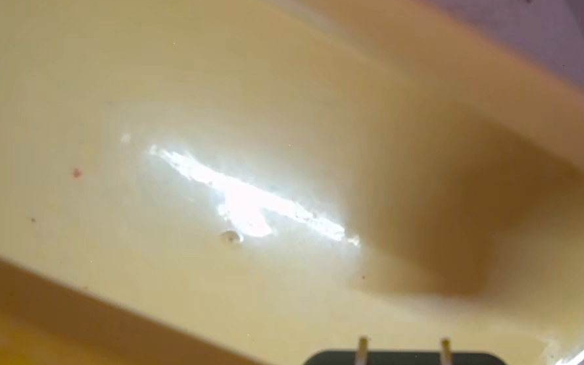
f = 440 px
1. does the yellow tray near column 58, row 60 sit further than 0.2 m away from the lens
No
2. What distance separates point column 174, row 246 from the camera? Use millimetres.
141 mm
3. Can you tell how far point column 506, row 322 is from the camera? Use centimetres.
12.1 cm
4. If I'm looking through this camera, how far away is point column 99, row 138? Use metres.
0.131 m
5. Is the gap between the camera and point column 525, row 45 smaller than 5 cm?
No
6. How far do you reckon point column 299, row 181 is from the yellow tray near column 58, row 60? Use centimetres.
6.3 cm
